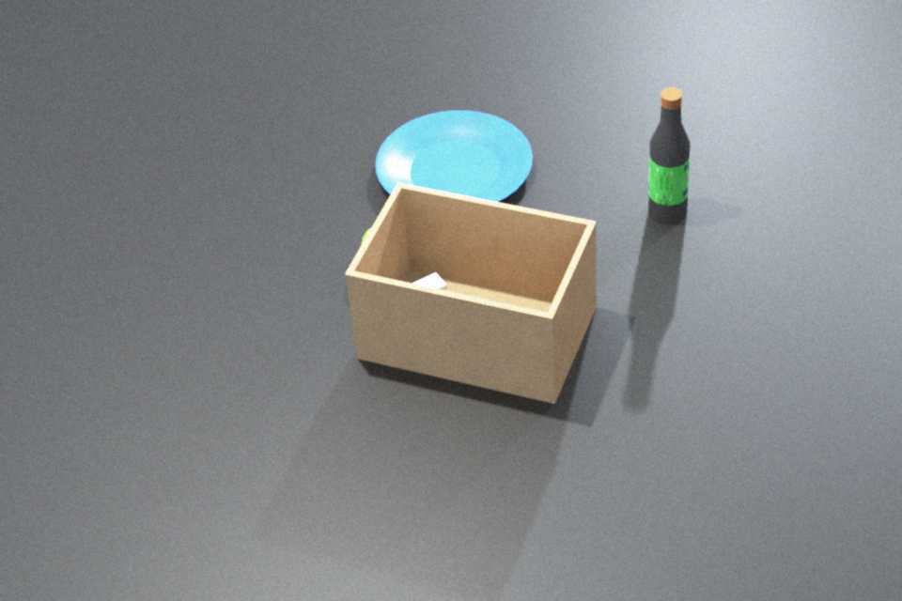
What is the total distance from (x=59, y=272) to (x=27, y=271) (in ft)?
0.168

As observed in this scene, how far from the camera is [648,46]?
10.003ft

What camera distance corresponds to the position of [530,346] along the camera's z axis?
2.414 metres

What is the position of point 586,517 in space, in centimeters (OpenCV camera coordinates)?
(17.9, 28.7, 233.3)

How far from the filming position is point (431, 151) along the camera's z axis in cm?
287.9

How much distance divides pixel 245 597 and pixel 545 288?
0.657m

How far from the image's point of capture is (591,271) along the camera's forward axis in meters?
2.528

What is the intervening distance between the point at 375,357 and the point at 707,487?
0.517 metres

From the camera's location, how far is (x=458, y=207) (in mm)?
2553

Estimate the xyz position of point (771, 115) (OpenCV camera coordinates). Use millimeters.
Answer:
(525, -304, 2898)

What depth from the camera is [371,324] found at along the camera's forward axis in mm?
2500

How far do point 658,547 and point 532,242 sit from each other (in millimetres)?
503

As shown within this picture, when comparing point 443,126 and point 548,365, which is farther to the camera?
point 443,126

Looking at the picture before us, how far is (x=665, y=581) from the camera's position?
7.390 ft

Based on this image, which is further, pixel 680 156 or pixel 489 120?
pixel 489 120

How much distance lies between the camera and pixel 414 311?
96.36 inches

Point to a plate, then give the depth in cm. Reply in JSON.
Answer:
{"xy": [457, 155], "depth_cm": 286.8}
